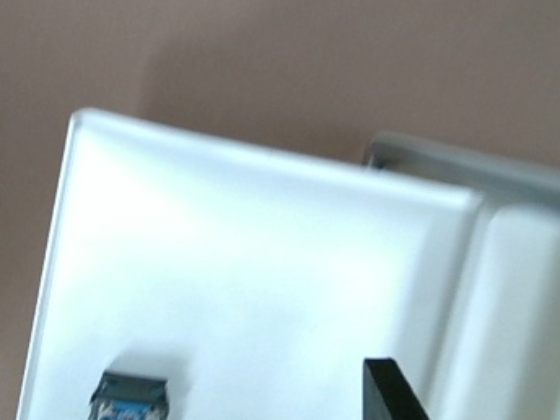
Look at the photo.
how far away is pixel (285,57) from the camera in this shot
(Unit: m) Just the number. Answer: 0.370
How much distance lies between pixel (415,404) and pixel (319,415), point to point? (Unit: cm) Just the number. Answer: 21.2
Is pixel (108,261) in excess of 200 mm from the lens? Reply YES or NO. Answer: YES
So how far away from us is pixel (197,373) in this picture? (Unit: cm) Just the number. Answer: 32.1
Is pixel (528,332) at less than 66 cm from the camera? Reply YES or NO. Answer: YES
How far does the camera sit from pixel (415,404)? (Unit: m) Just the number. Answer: 0.132
